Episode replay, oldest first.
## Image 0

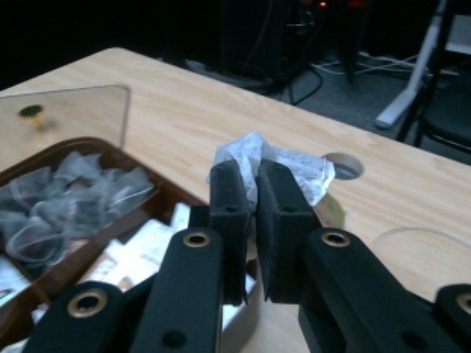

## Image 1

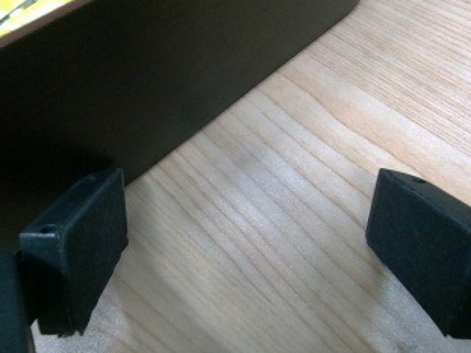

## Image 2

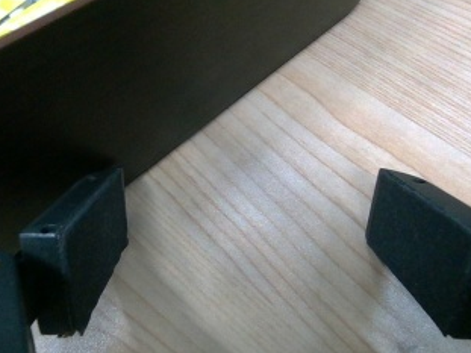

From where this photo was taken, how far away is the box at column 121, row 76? 0.074 metres
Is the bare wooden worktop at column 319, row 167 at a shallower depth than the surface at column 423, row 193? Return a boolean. false
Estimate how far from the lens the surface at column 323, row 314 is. 0.094 metres
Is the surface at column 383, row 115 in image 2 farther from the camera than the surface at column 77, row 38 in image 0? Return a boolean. false
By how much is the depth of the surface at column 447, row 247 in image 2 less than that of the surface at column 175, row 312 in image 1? 0.025 metres
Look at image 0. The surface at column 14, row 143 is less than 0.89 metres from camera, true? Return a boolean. true
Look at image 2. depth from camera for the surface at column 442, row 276 0.068 metres
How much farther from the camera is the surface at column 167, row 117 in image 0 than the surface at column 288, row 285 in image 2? 0.375 metres
